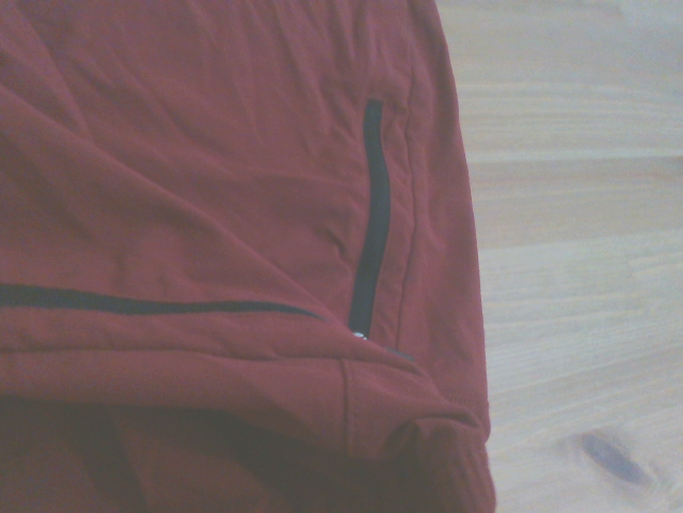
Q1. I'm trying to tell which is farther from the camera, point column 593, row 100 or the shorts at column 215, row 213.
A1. point column 593, row 100

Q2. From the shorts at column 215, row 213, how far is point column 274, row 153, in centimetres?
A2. 4.0 centimetres

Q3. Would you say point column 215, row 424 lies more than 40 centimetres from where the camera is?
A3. nope

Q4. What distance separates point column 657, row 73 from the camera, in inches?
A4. 16.2 inches

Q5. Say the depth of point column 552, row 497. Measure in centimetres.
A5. 28.6 centimetres

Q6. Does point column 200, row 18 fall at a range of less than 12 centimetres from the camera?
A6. nope

